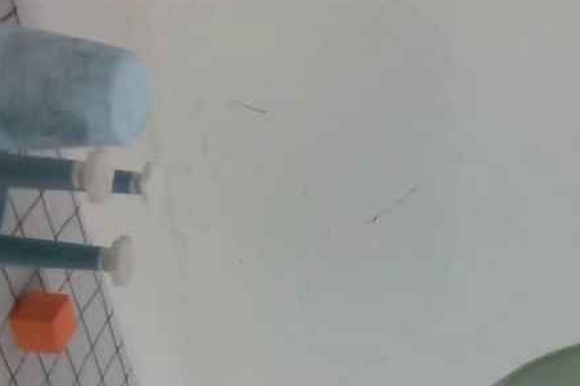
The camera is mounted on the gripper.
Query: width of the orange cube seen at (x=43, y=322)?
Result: approx. 5.5 centimetres
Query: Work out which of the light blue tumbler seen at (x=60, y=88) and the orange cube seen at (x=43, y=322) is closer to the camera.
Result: the light blue tumbler
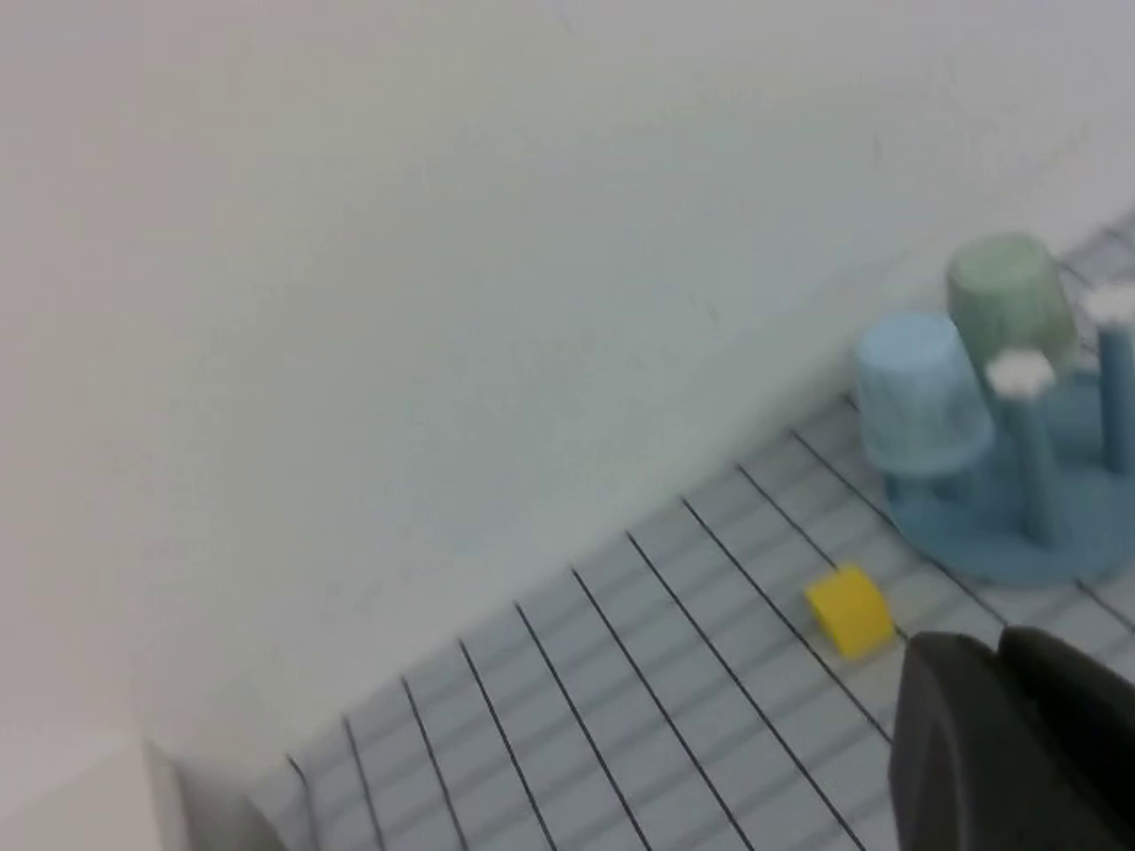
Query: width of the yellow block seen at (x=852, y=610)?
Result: approx. 4.0 centimetres
